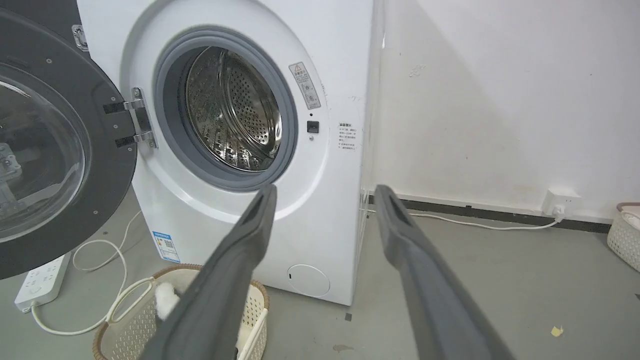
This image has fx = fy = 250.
1. Is the point at column 427, row 178 or the point at column 115, row 131 the nearer one?
point at column 115, row 131
2. Is the point at column 159, row 173 or the point at column 330, row 183 the nearer one?
point at column 330, row 183
3. Is the point at column 455, row 38 or the point at column 221, row 333 the nearer one?
point at column 221, row 333
4. Need depth of the point at column 513, row 98 from the camera. (Unit: mm) Roughly is fine. Just the number.
778
5. How far do you reckon the point at column 330, row 183 is from the point at column 221, row 333? (Unit: mm) Roughly is fine. Just the number.
418
